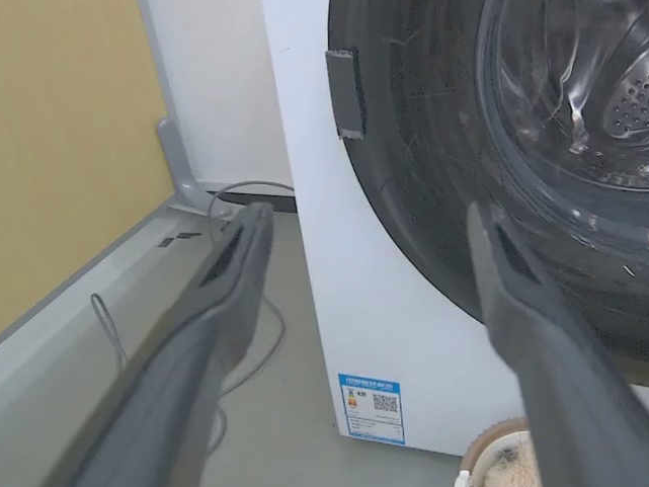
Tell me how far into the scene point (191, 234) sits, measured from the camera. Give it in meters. roughly 1.144 m
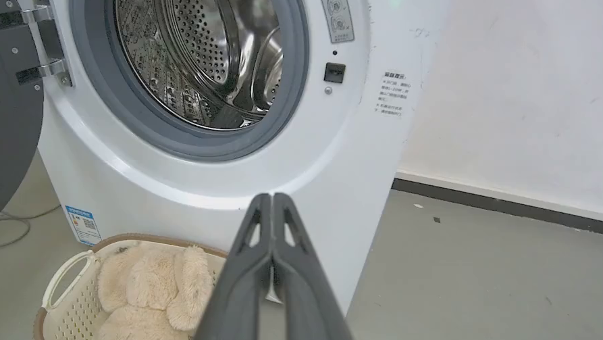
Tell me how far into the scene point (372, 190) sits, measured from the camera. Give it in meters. roughly 0.448 m
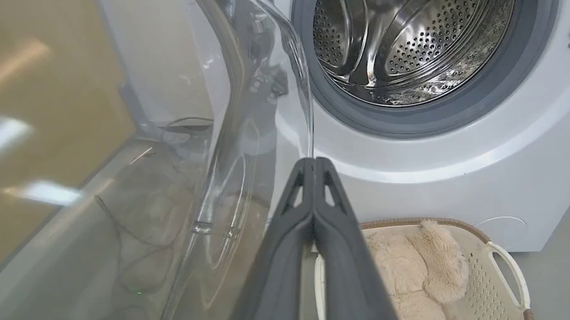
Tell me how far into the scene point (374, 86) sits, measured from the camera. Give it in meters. roughly 0.800 m
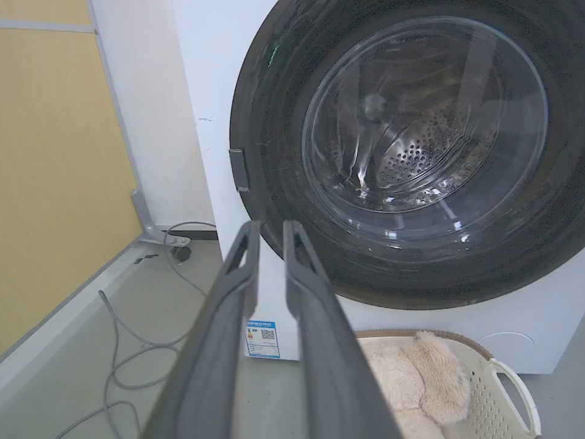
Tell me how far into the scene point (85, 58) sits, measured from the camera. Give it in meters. roughly 0.817 m
